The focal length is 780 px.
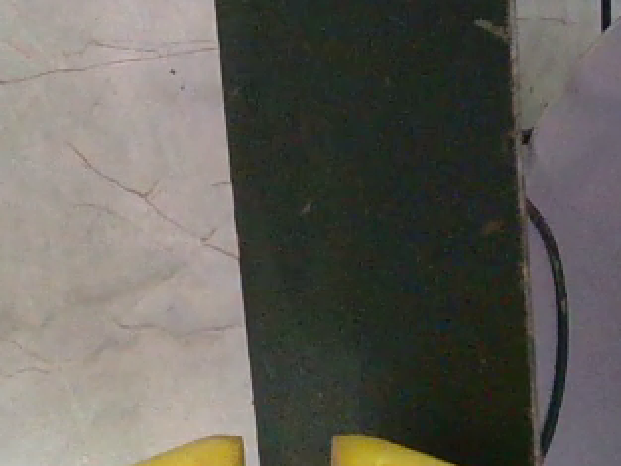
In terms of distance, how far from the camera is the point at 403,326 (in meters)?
0.090

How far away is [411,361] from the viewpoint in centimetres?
8.9

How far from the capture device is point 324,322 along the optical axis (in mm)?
104

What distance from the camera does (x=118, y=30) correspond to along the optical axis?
126mm

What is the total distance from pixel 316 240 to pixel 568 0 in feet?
0.453

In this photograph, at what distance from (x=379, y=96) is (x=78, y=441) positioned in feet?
0.260

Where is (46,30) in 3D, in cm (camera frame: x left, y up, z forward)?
(4.1, 3.2, 11.9)

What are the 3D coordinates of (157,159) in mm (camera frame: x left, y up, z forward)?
(26, 13, 133)

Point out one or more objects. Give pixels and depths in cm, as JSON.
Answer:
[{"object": "rack", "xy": [362, 104], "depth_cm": 9.1}]

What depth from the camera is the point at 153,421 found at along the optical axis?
137 millimetres

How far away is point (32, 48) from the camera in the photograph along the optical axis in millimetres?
118

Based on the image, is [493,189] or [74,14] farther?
[74,14]

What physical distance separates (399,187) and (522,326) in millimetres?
21

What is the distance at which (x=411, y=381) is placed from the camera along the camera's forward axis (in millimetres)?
89

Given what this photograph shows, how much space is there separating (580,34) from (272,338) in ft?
0.455

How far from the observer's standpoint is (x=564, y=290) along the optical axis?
0.166 meters

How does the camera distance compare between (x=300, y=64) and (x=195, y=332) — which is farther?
(x=195, y=332)

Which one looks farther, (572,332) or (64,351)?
(572,332)
